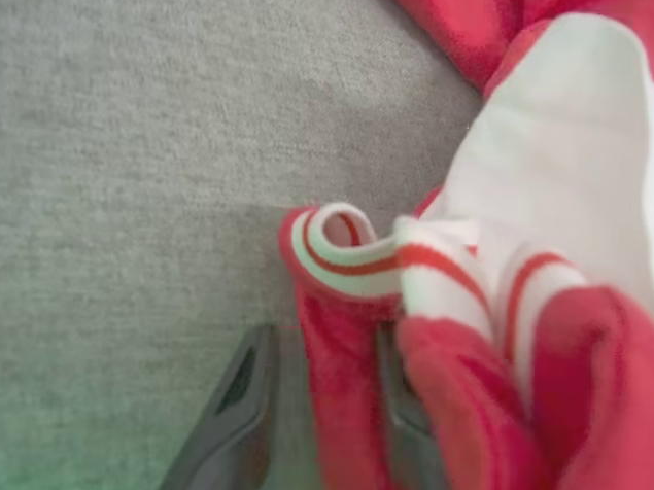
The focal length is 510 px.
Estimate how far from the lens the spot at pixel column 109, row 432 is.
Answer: approximately 90 millimeters
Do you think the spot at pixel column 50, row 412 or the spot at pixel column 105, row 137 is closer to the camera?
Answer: the spot at pixel column 50, row 412
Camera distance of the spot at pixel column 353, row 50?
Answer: approximately 164 millimeters
